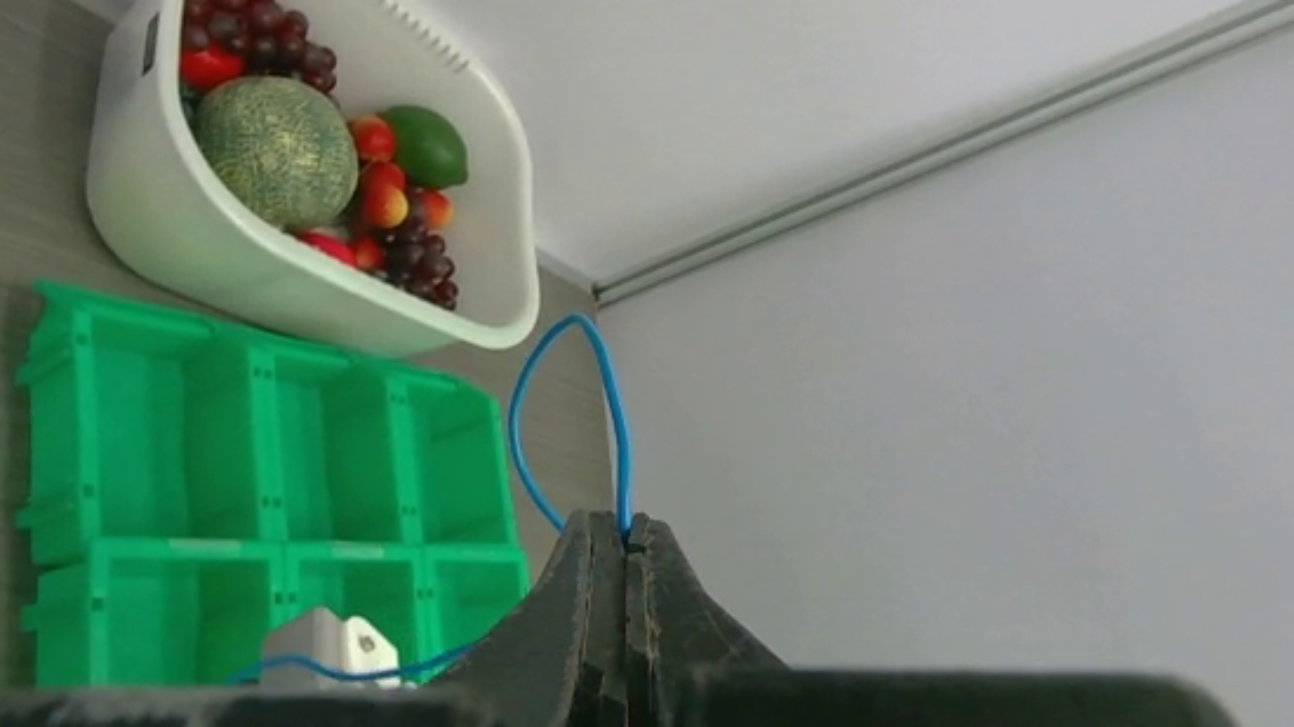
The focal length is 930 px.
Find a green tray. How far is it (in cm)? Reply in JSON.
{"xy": [241, 476], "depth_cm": 59.8}
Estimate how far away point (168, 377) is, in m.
0.640
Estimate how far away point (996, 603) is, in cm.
86.9
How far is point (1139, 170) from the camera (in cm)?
88.7
